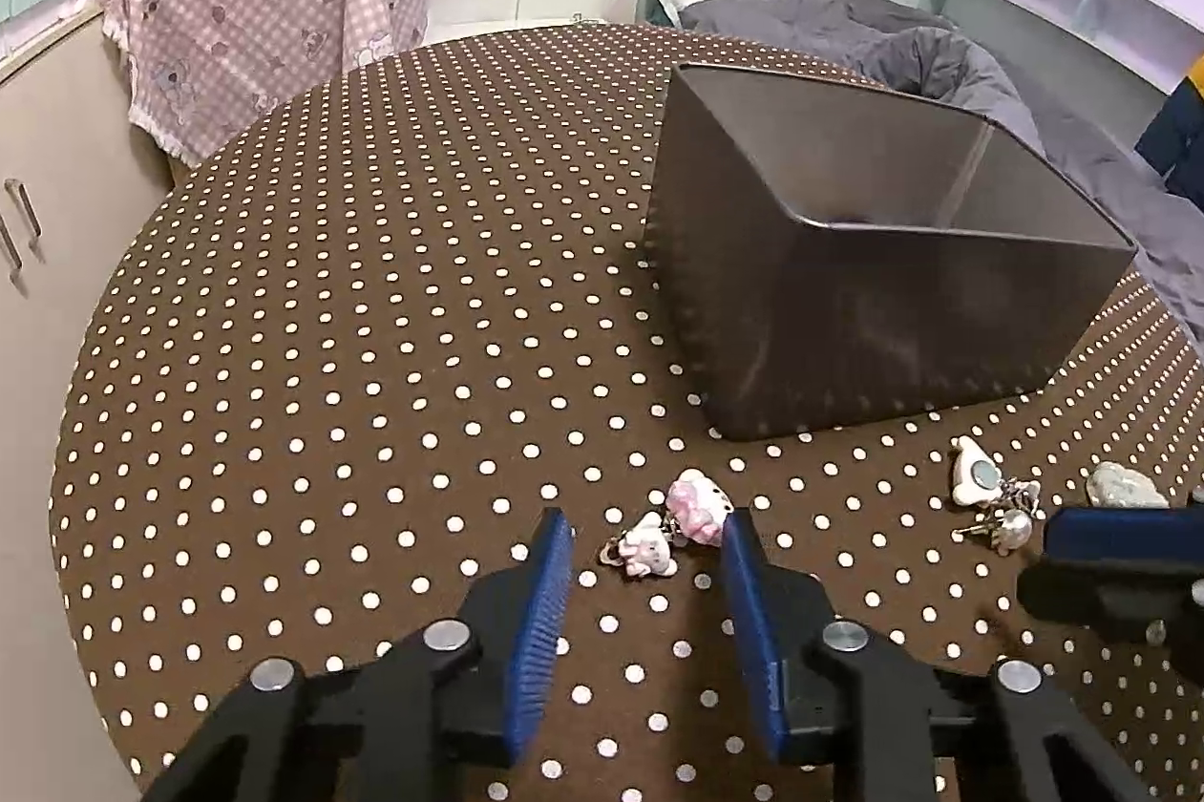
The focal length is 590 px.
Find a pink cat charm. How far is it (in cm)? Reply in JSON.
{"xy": [698, 508], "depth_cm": 12.8}
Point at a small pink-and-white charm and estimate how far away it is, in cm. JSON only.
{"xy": [644, 554], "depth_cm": 12.2}
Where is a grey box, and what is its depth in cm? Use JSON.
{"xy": [873, 325], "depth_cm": 13.0}
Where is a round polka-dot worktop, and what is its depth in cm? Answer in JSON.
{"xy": [338, 382], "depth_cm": 14.6}
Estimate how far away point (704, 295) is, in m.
0.154
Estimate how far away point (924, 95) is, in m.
1.042
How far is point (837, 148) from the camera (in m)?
0.196
